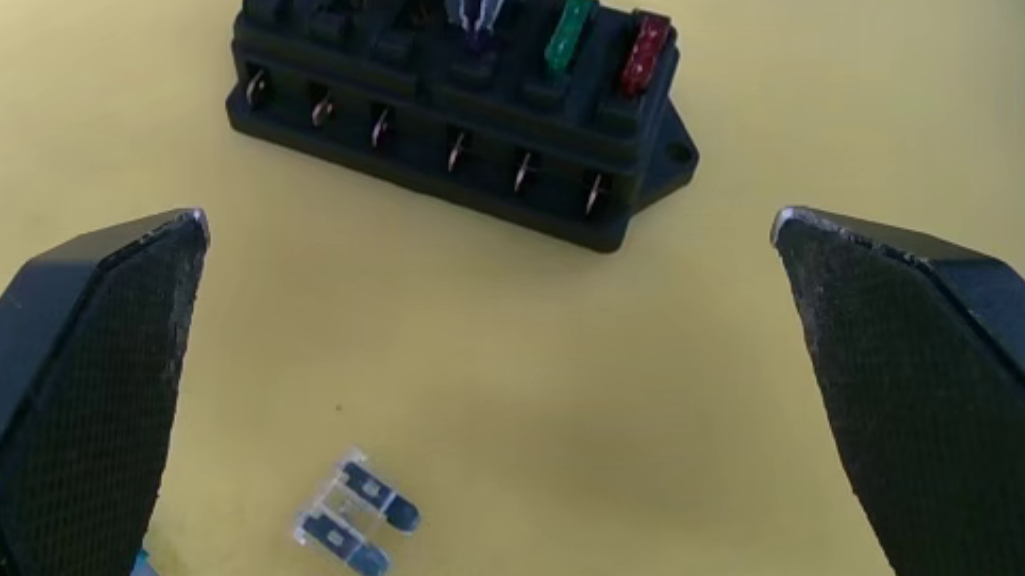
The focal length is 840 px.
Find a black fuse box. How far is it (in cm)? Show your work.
Pixel: (358, 75)
Edges: (240, 17), (696, 153)
Apparent size = √((696 − 240)² + (153 − 17)²) = 476 px
Actual size ≈ 10.2 cm
Depth = focal length × actual size / apparent size = 840 × 10.2 / 476 = 18.0 cm
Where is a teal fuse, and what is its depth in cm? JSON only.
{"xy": [579, 7], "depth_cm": 16.2}
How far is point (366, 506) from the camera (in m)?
0.140
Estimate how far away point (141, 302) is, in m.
0.080
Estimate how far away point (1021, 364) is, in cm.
6.3
